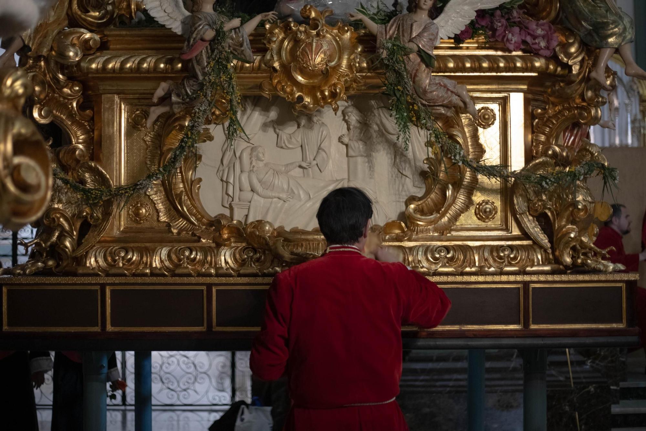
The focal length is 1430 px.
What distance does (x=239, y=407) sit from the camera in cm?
1155

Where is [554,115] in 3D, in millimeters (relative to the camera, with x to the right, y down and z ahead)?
(1400, -603, 8633)

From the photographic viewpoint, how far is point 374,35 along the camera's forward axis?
324 inches

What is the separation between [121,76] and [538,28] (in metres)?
2.45

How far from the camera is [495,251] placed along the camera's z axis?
8.12m

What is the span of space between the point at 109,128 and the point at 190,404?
24.9ft

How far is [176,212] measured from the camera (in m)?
8.48

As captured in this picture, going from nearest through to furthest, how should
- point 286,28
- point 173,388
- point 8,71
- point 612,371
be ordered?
1. point 8,71
2. point 286,28
3. point 612,371
4. point 173,388

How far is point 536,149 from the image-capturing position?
28.0 feet

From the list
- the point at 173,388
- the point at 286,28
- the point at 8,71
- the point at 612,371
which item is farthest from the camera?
the point at 173,388

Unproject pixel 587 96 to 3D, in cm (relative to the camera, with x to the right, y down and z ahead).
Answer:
(156, -70, 841)

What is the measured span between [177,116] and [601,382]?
638 centimetres

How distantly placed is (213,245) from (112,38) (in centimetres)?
140

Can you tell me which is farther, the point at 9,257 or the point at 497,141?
the point at 9,257

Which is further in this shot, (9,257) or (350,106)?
(9,257)

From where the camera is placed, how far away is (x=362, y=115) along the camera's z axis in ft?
28.4

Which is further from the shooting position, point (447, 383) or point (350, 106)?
point (447, 383)

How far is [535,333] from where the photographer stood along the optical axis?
7.88 meters

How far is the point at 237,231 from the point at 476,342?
5.05 feet

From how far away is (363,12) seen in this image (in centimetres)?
830

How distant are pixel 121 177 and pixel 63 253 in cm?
57

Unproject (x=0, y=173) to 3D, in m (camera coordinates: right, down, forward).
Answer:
(-0.49, -0.06, 2.17)

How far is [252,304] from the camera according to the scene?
26.1 ft
